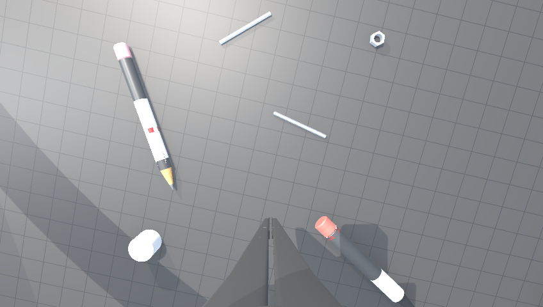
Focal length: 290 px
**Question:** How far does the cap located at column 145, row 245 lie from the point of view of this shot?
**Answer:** approximately 234 millimeters

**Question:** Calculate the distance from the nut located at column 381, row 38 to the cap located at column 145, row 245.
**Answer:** approximately 251 millimeters

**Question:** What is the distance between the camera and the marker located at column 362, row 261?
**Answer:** approximately 239 millimeters

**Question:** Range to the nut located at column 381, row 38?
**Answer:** approximately 229 millimeters

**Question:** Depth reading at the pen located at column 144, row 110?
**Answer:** approximately 229 millimeters

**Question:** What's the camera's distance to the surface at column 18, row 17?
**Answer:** approximately 232 millimeters

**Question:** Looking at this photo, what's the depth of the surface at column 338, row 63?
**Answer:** approximately 234 millimeters

